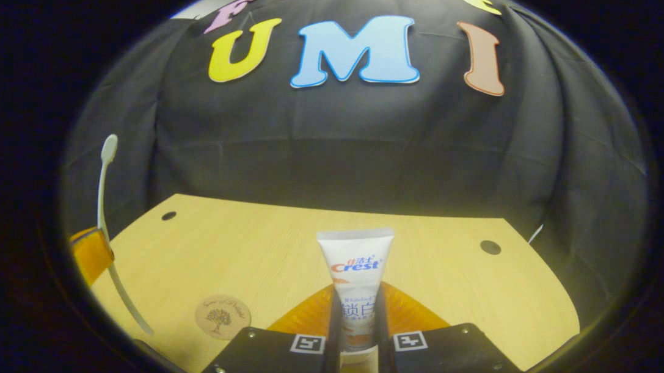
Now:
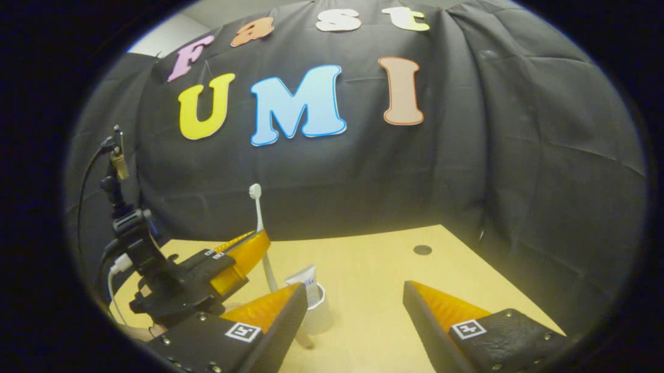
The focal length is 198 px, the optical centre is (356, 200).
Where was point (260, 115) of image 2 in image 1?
[307, 55]
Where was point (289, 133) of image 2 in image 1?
[342, 76]
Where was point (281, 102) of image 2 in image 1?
[336, 43]
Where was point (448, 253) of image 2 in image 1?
[518, 256]
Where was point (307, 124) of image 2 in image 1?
[367, 68]
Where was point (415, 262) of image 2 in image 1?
[482, 261]
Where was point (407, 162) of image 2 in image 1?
[481, 136]
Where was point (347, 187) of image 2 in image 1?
[407, 152]
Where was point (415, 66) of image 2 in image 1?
[495, 40]
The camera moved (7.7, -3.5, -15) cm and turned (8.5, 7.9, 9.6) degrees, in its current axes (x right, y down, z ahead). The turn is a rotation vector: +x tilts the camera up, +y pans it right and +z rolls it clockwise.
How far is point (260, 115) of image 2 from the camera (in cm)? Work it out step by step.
In image 1: (307, 55)
Lens distortion: too large to triangulate
Depth by eye ~ 60.9 cm
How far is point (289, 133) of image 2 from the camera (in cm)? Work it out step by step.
In image 1: (342, 76)
Lens distortion: too large to triangulate
Depth by eye ~ 63.1 cm
